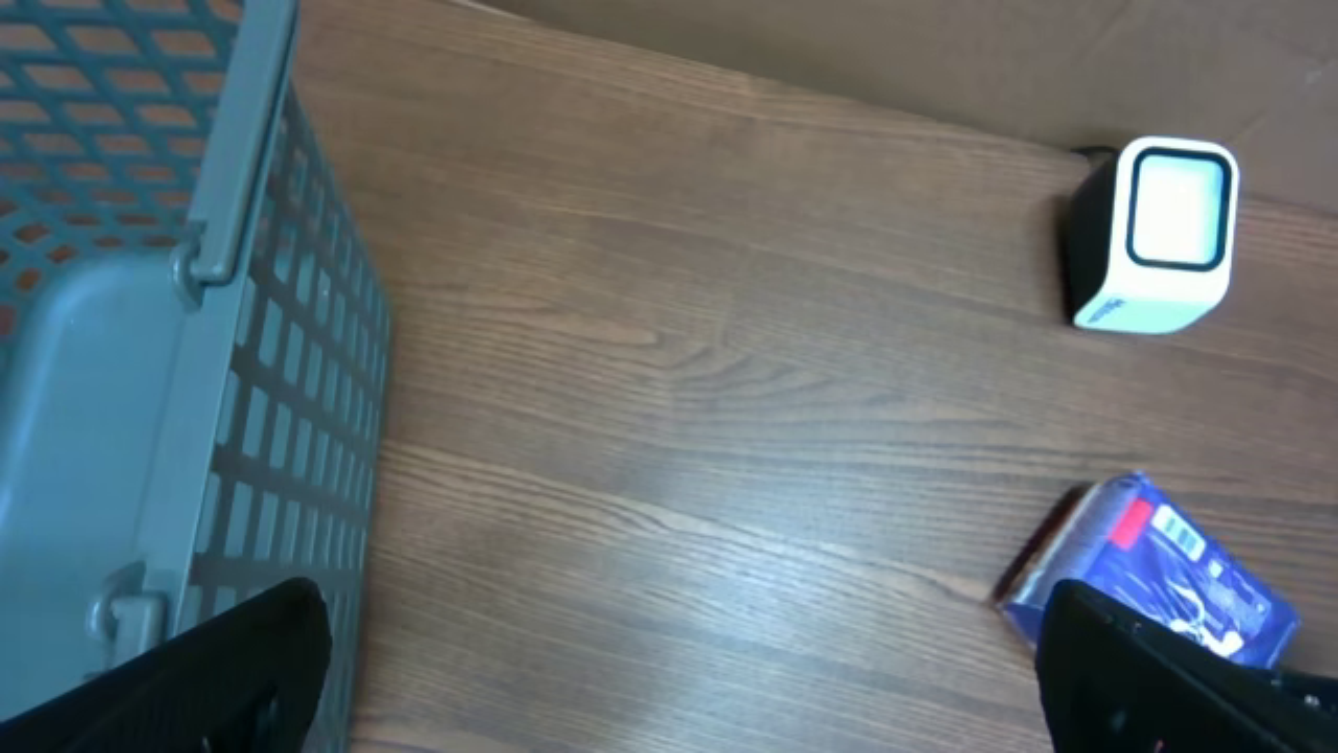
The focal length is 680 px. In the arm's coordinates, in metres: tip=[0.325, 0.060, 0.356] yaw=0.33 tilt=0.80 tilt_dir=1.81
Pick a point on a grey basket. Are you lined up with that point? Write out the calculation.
Grey basket: pixel (197, 314)
Where the gripper would land if it went straight down: (620, 616)
Offset right in the picture ≈ -0.137 m
Offset up in the picture ≈ 0.087 m
Picture right, in the arm's axes = (cos(yaw), sin(yaw)) = (cos(0.33), sin(0.33)) = (0.946, 0.324)
Picture up, in the arm's axes = (-sin(yaw), cos(yaw)) = (-0.324, 0.946)
Move = offset right × picture right + offset up × picture up = -0.137 × (0.946, 0.324) + 0.087 × (-0.324, 0.946) = (-0.158, 0.038) m
Goal = tip + move = (0.325, 0.060) + (-0.158, 0.038) = (0.167, 0.098) m
Length of the move = √((-0.158)² + 0.038²) = 0.163 m
Lined up (within 0.02 m)? 0.163 ≥ 0.02, so no
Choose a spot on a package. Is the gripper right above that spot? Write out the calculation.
Package: pixel (1121, 542)
Where the gripper would land if it went straight down: (620, 616)
Offset right in the picture ≈ 0.312 m
Offset up in the picture ≈ 0.043 m
Picture right, in the arm's axes = (cos(yaw), sin(yaw)) = (cos(0.33), sin(0.33)) = (0.946, 0.324)
Picture up, in the arm's axes = (-sin(yaw), cos(yaw)) = (-0.324, 0.946)
Move = offset right × picture right + offset up × picture up = 0.312 × (0.946, 0.324) + 0.043 × (-0.324, 0.946) = (0.281, 0.142) m
Goal = tip + move = (0.325, 0.060) + (0.281, 0.142) = (0.606, 0.202) m
Length of the move = √(0.281² + 0.142²) = 0.315 m
Lined up (within 0.02 m)? 0.315 ≥ 0.02, so no
